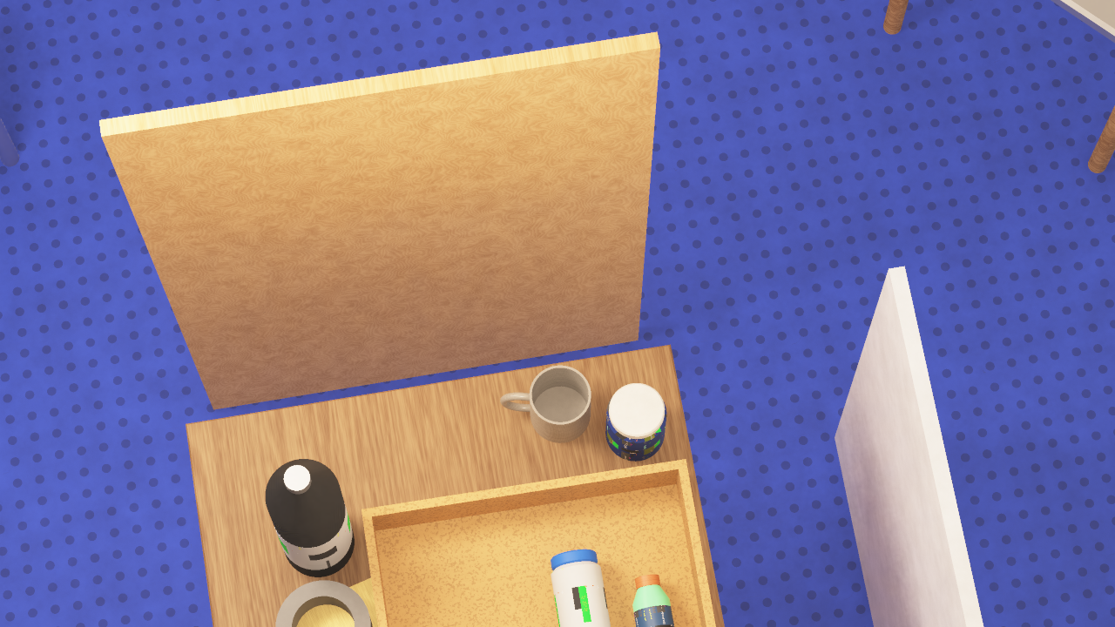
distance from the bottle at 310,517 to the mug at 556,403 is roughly 1.4 feet
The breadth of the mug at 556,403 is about 0.3 feet.
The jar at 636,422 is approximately 0.2 feet in width.
